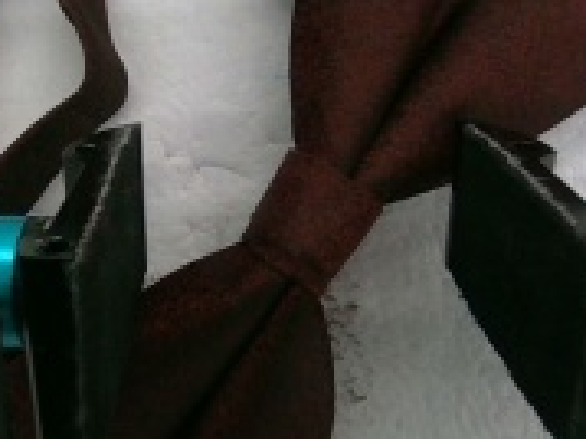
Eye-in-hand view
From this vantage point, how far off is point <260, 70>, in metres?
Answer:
Approx. 0.126 m.
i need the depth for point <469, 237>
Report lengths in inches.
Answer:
Approx. 3.6 in.
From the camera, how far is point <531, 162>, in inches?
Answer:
Approx. 3.3 in.
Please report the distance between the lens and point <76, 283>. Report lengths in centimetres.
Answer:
Approx. 6.6 cm.
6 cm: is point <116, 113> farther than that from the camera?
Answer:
Yes.
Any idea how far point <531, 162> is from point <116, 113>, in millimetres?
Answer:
Approx. 74 mm.
